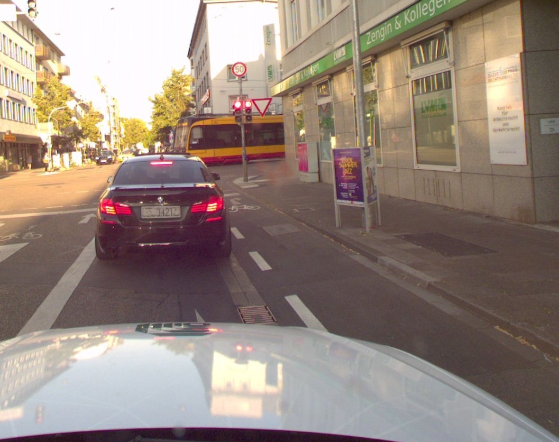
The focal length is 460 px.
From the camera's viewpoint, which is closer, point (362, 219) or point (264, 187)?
point (362, 219)

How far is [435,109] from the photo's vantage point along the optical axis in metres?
9.35

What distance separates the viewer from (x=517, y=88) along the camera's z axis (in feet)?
24.0

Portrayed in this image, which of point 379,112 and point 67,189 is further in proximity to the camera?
point 67,189

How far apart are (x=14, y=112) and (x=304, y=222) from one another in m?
41.5

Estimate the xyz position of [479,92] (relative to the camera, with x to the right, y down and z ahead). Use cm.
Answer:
(305, -206, 808)

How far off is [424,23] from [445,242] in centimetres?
429

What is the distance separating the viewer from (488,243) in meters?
6.43

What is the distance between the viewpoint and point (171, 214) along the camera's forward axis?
565 centimetres

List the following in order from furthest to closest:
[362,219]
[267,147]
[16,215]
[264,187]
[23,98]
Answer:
1. [23,98]
2. [267,147]
3. [264,187]
4. [16,215]
5. [362,219]

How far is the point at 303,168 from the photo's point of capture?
16209 mm

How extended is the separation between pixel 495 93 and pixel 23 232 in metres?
8.42

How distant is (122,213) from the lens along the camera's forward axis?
548cm

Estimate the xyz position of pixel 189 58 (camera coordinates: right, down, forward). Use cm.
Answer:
(-1449, -2586, 7099)

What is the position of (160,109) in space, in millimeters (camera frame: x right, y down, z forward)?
(-12787, -11615, 46776)

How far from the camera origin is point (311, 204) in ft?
35.2

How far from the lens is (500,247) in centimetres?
625

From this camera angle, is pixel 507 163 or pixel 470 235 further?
pixel 507 163

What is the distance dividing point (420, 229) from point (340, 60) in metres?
6.13

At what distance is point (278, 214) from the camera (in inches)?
396

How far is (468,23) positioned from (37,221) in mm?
9114

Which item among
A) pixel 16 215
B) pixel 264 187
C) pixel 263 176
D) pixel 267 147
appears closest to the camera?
pixel 16 215

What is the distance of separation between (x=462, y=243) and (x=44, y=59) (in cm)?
5527
